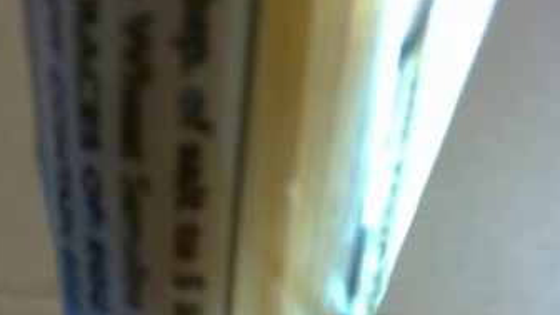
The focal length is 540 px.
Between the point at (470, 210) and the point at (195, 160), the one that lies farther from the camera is the point at (470, 210).
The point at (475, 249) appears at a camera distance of 0.267 m.
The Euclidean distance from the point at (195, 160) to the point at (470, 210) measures 0.232 m.
